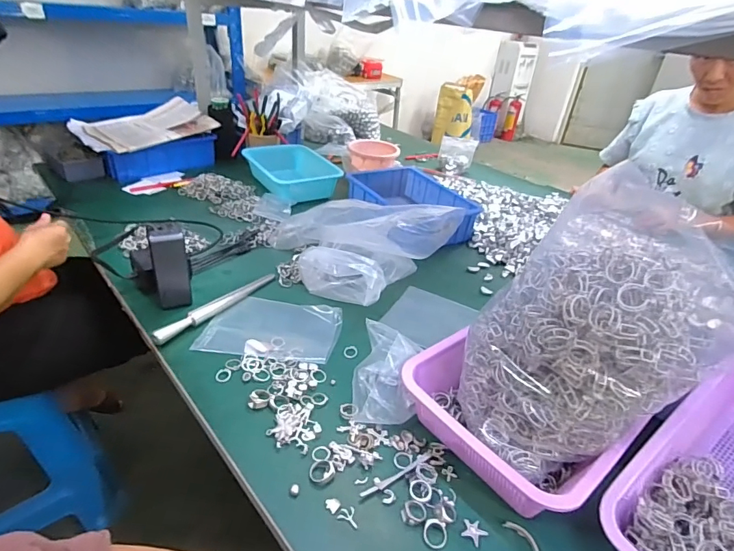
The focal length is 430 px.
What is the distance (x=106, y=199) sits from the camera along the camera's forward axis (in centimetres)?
97.2

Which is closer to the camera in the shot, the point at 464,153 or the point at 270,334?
the point at 270,334

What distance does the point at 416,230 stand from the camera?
2.632 ft

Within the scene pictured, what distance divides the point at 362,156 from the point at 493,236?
1.561 feet

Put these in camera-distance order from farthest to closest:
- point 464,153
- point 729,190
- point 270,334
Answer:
point 464,153 > point 729,190 > point 270,334

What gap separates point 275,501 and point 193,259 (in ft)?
1.65

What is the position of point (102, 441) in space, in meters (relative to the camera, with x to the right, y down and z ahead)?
(-0.742, 0.465, 1.195)

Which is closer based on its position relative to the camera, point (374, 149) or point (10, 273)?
point (10, 273)

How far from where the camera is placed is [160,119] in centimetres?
117.0

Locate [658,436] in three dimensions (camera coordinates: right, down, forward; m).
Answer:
(0.301, 0.166, 0.439)

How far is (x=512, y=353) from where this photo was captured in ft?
1.46

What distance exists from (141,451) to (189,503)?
8.24 inches

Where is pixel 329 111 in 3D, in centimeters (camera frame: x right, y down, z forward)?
(-13.6, -58.6, 152.3)

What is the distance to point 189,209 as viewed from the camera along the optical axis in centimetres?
99.5

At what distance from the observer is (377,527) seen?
1.405 feet

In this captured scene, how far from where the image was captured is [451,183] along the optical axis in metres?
1.25

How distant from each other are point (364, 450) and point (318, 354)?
0.536 feet

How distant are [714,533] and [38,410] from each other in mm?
1147

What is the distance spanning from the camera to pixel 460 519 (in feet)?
1.45

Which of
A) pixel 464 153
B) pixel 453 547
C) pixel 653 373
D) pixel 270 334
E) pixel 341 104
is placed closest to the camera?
pixel 653 373

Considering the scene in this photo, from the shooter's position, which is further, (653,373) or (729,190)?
(729,190)

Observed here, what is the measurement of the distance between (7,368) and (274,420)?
0.65 m

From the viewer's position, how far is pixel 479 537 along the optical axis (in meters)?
0.43
